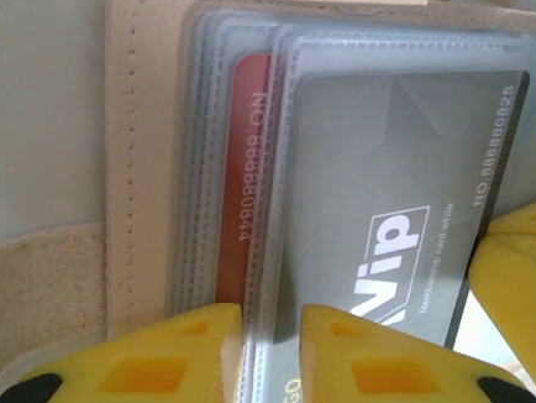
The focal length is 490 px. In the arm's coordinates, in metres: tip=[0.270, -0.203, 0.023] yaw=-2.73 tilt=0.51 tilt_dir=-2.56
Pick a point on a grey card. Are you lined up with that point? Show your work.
Grey card: at (394, 153)
Going straight down, the gripper lands at: (267, 323)
Offset right in the image ≈ 0.027 m
Offset up in the image ≈ 0.031 m
Image right, in the arm's axes = (cos(yaw), sin(yaw)) = (cos(-2.73), sin(-2.73)) = (-0.916, -0.400)
Image up, in the arm's axes = (-sin(yaw), cos(yaw)) = (0.400, -0.916)
Move = offset right × image right + offset up × image up = 0.027 × (-0.916, -0.400) + 0.031 × (0.400, -0.916) = (-0.012, -0.039) m
New position = tip + move = (0.270, -0.203) + (-0.012, -0.039) = (0.258, -0.242) m
Distance to move = √((-0.012)² + (-0.039)²) = 0.041 m
Lined up (within 0.02 m)? 0.041 ≥ 0.02, so no
